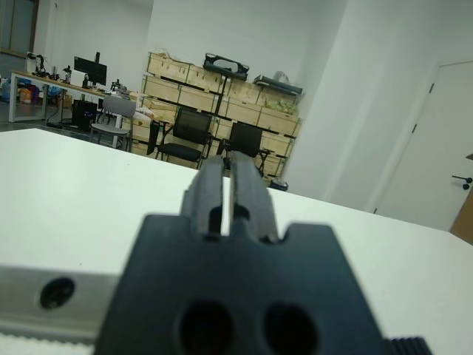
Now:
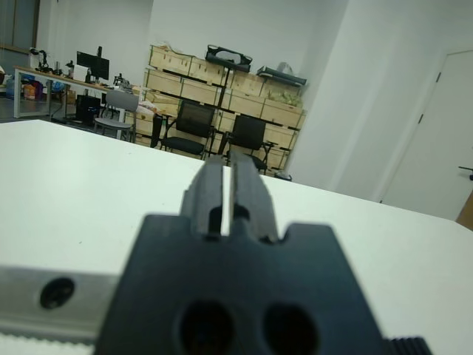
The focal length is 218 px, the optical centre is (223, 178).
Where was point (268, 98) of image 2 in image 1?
[265, 106]
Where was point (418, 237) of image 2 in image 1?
[415, 251]
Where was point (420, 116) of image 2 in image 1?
[414, 126]
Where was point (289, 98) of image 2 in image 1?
[285, 107]
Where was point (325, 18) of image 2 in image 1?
[321, 30]
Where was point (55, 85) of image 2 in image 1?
[52, 89]
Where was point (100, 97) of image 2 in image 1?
[96, 102]
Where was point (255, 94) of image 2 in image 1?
[252, 102]
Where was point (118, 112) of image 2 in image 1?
[115, 117]
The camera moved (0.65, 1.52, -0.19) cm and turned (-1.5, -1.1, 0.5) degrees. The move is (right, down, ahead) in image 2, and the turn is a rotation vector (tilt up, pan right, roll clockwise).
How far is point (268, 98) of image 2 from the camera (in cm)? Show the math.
Same point in image 1: (265, 106)
Lens distortion: small
Corrected for the turn = (265, 106) rotated by (1.5, 1.1, -0.5) degrees = (269, 99)
Shift in x = 269 − 268 = 1 px, too small to triangulate
Depth by eye ≈ 262.4 cm
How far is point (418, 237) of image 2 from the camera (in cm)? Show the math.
Same point in image 1: (415, 251)
Lens distortion: small
Corrected for the turn = (415, 251) rotated by (1.5, 1.1, -0.5) degrees = (422, 244)
Shift in y = 244 − 237 = 7 px, too small to triangulate
Depth by eye ≈ 48.9 cm
